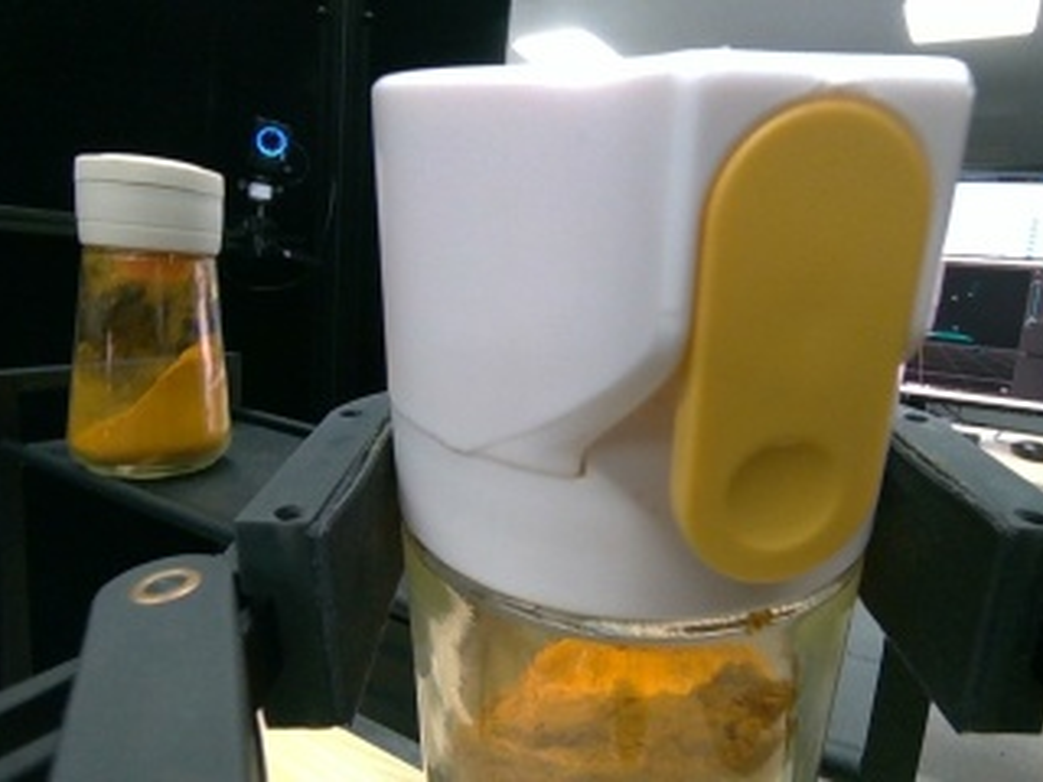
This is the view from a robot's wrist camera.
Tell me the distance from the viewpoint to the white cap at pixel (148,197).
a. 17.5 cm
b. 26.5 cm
b
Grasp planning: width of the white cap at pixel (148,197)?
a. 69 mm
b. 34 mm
b
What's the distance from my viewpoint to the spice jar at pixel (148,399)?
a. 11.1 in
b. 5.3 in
a
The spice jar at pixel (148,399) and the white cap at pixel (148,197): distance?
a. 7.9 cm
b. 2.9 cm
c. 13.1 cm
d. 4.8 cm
a
